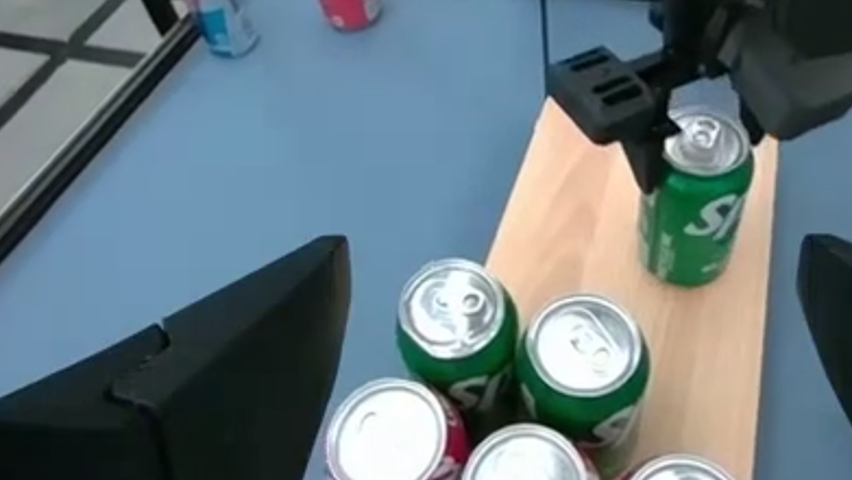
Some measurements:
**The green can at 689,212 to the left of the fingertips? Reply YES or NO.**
NO

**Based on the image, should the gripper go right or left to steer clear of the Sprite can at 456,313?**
right

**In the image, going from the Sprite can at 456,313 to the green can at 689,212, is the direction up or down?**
up

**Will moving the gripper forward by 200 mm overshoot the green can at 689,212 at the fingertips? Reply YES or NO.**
NO

